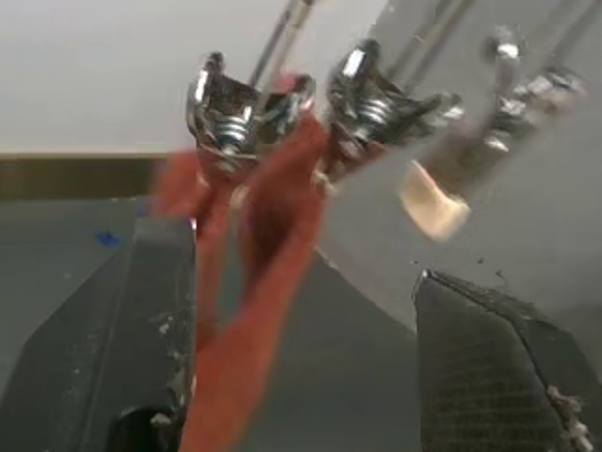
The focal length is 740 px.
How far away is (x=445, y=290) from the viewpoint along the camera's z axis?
0.098m

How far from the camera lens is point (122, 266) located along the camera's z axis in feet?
0.261

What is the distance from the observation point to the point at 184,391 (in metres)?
0.067

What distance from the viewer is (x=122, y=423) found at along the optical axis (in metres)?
0.062

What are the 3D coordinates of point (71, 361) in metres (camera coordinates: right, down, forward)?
(-0.021, 0.013, 0.068)

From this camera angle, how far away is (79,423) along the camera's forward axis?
0.061m

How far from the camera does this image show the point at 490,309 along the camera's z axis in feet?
0.289

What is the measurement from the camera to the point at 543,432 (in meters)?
0.071

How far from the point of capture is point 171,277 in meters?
0.079

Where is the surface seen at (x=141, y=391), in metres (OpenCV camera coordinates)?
(-0.014, 0.015, 0.064)

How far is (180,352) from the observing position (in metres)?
0.070
